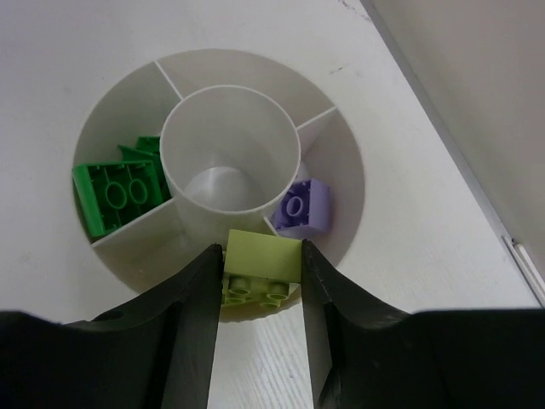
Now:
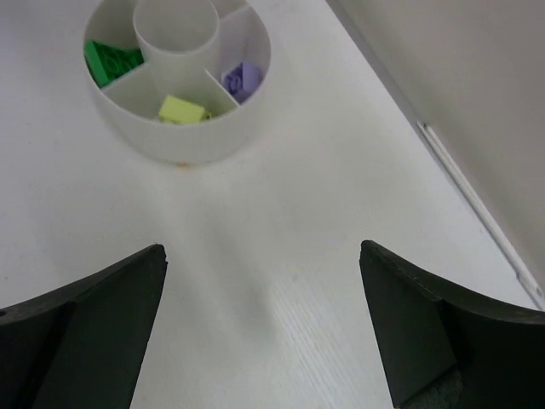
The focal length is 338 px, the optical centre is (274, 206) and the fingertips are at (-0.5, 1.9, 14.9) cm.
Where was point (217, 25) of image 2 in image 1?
[299, 150]
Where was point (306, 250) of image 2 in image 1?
out of view
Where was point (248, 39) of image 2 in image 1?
[320, 136]
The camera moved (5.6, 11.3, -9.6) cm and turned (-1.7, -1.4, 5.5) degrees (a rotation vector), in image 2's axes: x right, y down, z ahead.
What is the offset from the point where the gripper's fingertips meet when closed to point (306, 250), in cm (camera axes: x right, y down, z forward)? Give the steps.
Match in image 1: out of view, so can't triangulate
Depth by eye ≈ 33.2 cm
Right of the camera = (x - centre x) × depth / focal length = (306 - 274) × 33.2 / 338 = 3.1 cm
Down from the camera = (y - centre y) × depth / focal length = (250 - 206) × 33.2 / 338 = 4.3 cm
Offset = (right, down, depth) - fingertips = (3.1, 4.3, 33.2) - (-0.5, 1.9, 14.9) = (3.6, 2.4, 18.3) cm
Would closing now pinch that exact spot? no
